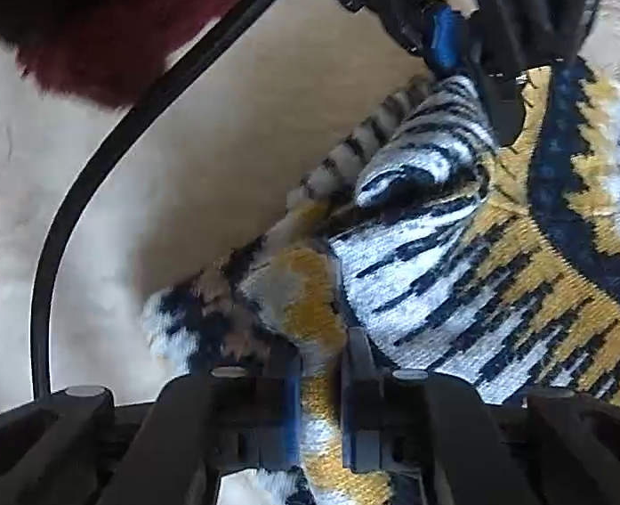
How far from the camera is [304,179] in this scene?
23.6cm

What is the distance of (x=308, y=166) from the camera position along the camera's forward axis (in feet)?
0.812

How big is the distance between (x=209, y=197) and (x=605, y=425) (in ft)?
0.569

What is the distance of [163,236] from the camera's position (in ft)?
0.720

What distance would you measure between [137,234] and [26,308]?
0.150ft

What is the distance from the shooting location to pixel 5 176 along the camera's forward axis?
215 mm

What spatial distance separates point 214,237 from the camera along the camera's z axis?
0.732 feet

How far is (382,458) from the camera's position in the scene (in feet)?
0.341

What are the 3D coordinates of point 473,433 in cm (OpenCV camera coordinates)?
(2.1, 2.3, 8.1)

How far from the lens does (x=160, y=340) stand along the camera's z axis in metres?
0.196

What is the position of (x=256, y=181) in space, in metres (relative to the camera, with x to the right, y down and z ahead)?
(-0.019, -0.026, 0.239)

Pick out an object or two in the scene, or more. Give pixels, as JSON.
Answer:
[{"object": "black cable", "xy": [89, 178]}]

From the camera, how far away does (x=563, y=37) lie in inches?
7.03

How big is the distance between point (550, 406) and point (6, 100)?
0.717 ft

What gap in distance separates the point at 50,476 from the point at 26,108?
193mm
